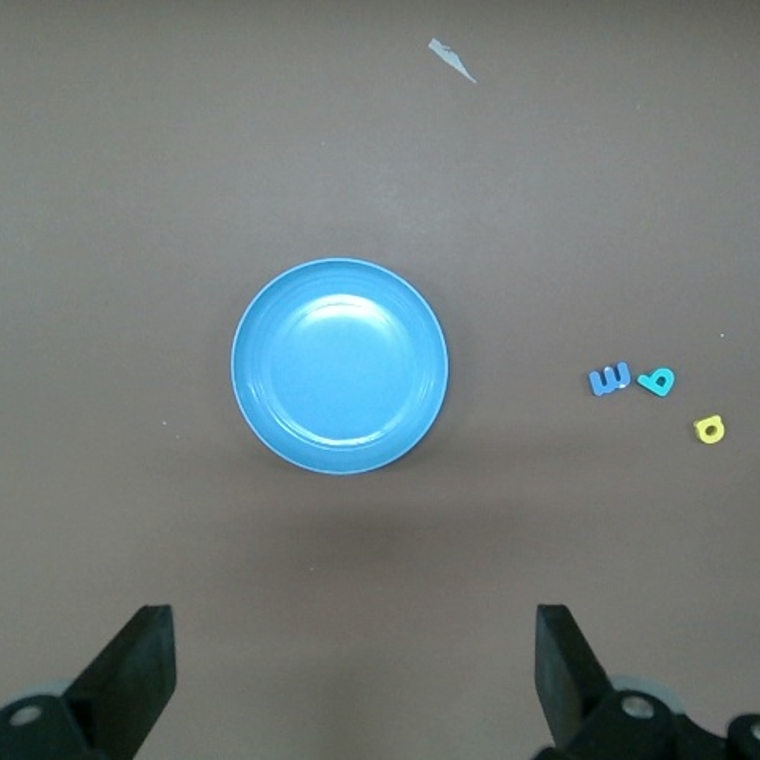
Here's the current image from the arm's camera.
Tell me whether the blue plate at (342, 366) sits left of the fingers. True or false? True
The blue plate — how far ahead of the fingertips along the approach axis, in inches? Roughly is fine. Around 16 inches
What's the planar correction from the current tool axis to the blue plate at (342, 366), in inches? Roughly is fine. Left: 2 inches, up: 2 inches
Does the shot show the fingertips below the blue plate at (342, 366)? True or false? True
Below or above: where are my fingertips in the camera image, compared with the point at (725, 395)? Below
